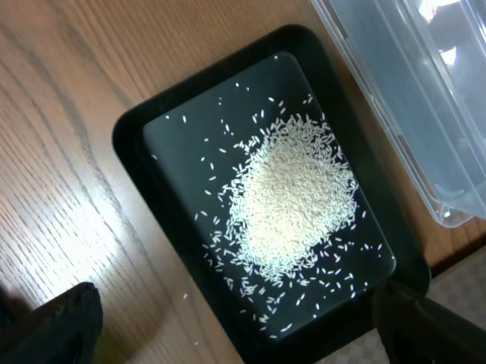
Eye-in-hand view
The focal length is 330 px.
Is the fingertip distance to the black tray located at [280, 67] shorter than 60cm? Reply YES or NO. YES
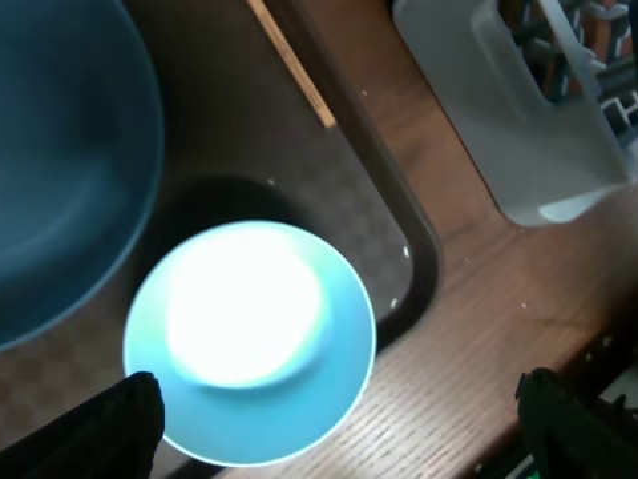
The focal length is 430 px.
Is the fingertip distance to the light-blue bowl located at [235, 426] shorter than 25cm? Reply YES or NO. YES
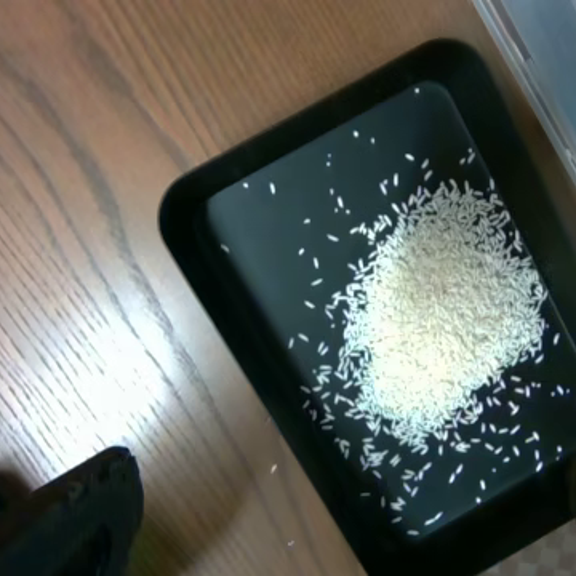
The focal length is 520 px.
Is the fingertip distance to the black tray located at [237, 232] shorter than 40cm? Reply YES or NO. YES
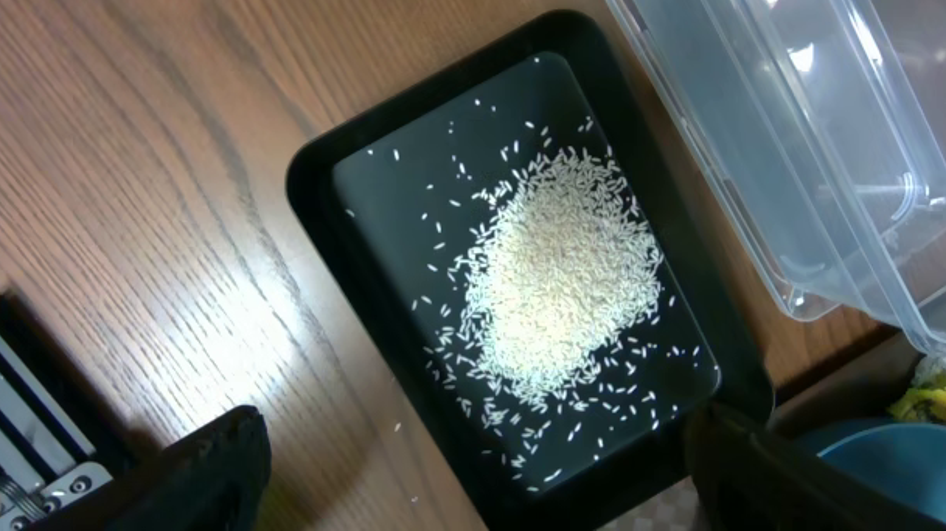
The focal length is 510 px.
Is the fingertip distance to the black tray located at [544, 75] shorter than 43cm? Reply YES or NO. YES
